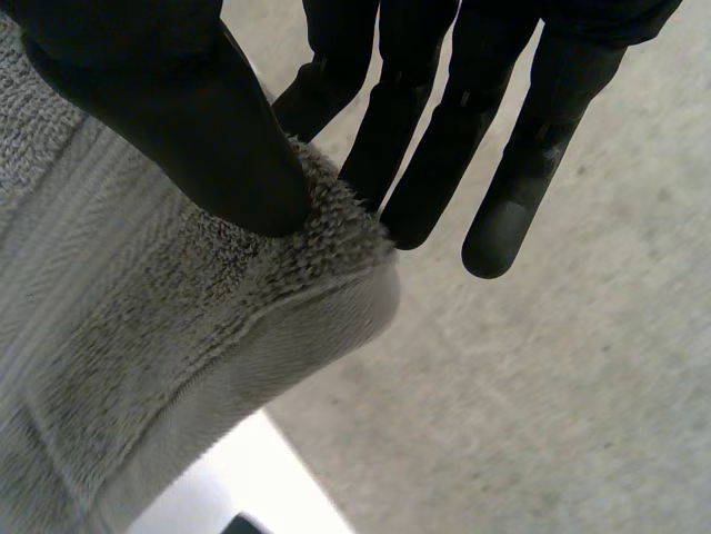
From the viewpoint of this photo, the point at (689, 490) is 595 mm away.
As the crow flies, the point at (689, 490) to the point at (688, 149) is 460 mm.
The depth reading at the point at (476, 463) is 651 mm.
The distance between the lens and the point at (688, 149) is 568 mm.
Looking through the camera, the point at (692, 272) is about 579 mm away.
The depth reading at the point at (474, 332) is 639 mm.
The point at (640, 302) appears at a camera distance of 590 mm.
